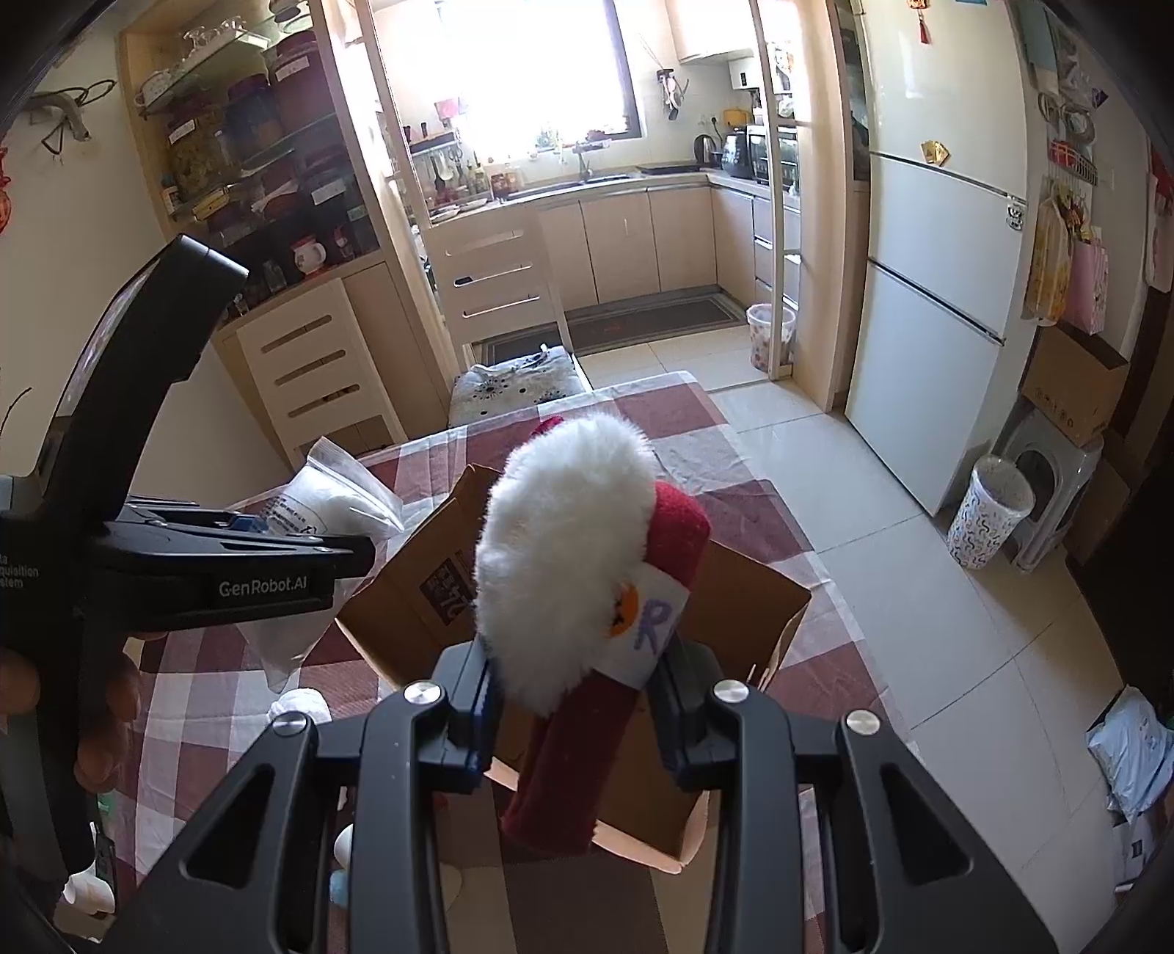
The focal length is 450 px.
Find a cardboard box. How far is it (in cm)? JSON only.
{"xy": [743, 607], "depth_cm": 23.5}
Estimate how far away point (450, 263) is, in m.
1.206
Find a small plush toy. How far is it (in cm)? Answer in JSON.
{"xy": [588, 551], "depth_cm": 9.0}
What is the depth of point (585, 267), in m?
2.321
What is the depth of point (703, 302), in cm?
244.2
